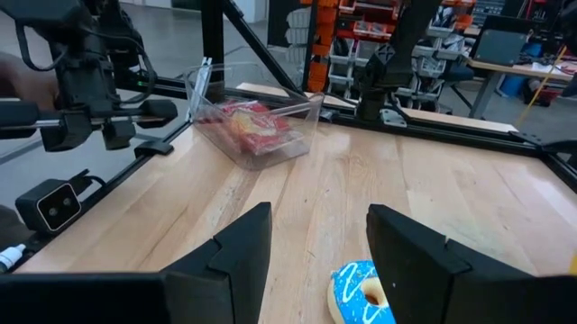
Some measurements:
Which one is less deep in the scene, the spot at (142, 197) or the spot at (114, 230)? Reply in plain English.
The spot at (114, 230).
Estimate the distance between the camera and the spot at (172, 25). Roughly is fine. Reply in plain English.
Somewhere near 4.8 m.
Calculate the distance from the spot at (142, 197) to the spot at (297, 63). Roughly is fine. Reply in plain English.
2.5 m
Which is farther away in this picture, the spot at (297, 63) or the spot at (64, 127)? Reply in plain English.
The more distant is the spot at (297, 63).
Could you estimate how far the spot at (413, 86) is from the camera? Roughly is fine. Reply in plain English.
Around 2.0 m.
